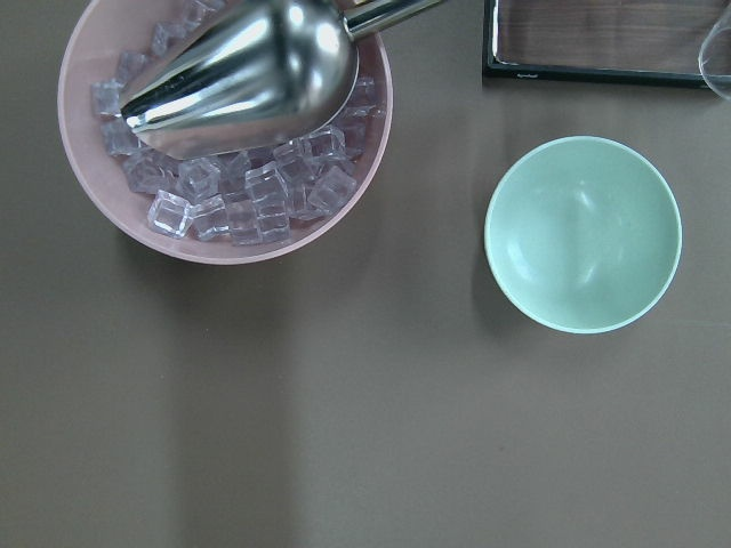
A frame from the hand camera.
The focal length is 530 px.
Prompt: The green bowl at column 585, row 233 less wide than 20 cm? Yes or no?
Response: yes

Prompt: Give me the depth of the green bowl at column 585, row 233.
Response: 0.400 m

